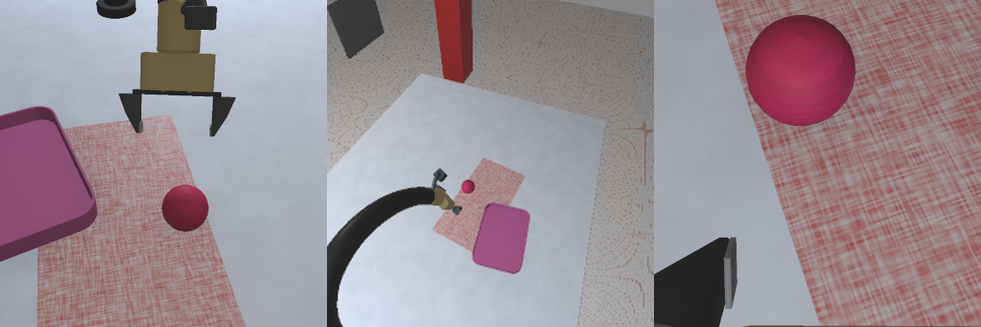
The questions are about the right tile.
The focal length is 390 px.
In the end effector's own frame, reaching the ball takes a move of 22 millimeters left, 64 millimeters up and 53 millimeters forward.
